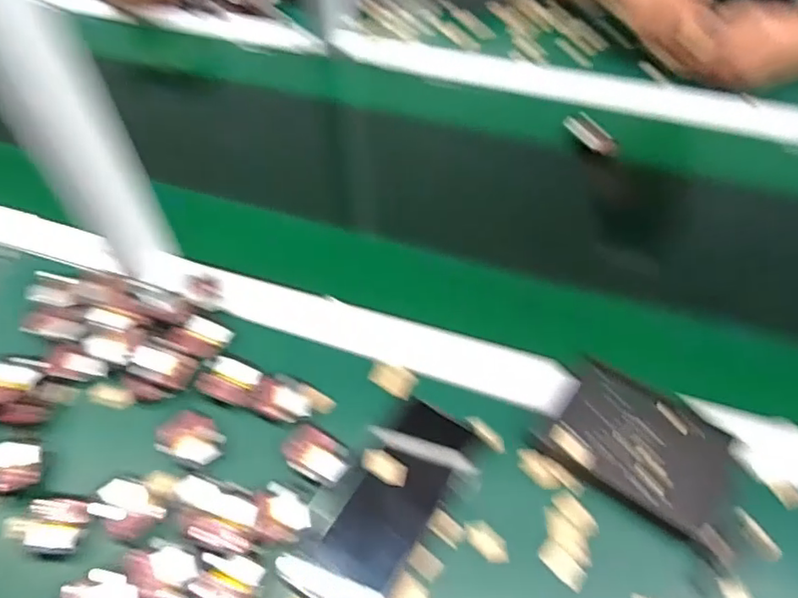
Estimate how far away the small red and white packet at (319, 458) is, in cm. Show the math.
Edges: (288, 436), (344, 474)
Physical span ≈ 5.2 cm
Span in pixels = √((344 − 288)² + (474 − 436)²) = 68 px
Focal length ≈ 580 px
Distance from the camera = focal length × physical span / span in pixels = 580 × 5.2 / 68 = 44.4 cm
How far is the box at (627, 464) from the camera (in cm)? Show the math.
Edges: (539, 428), (735, 555)
Physical span ≈ 17.6 cm
Span in pixels = √((735 − 539)² + (555 − 428)²) = 234 px
Distance from the camera = focal length × physical span / span in pixels = 580 × 17.6 / 234 = 43.6 cm
